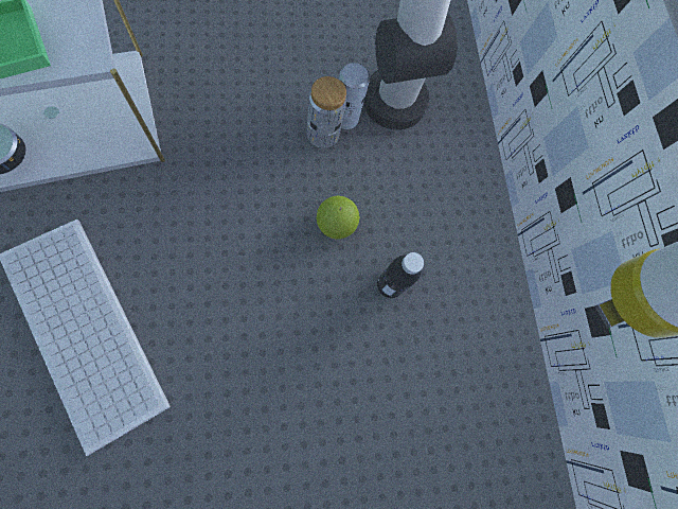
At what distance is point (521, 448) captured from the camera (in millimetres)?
726

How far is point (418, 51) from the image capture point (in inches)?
27.81

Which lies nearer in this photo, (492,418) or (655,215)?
(492,418)

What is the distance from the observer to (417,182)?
0.849m

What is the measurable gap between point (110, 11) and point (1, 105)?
0.945 feet

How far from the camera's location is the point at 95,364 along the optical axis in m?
0.674

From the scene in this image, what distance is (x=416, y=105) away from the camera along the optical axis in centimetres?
85.9

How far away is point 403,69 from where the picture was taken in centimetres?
72.0

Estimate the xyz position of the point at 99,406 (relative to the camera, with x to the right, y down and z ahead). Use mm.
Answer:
(-365, 231, 655)

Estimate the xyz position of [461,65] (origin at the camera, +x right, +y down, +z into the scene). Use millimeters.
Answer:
(269, -416, 945)

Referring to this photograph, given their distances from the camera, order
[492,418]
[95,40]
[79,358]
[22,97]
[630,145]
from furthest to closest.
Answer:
[630,145] > [22,97] > [492,418] > [79,358] > [95,40]

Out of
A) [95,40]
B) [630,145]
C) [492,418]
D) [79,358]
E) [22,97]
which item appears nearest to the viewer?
[95,40]

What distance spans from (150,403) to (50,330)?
0.200 m

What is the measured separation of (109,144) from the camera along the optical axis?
78.3 cm

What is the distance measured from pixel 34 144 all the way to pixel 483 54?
1.346 m

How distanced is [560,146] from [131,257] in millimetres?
1029

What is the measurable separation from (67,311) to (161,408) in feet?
0.720

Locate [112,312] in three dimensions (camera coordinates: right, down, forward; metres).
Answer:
(-0.368, 0.094, 0.700)

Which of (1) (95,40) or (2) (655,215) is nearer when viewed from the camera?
(1) (95,40)

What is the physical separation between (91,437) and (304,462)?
32.2cm

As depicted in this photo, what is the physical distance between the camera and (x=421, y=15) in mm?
662

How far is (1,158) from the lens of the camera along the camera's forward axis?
0.716 metres
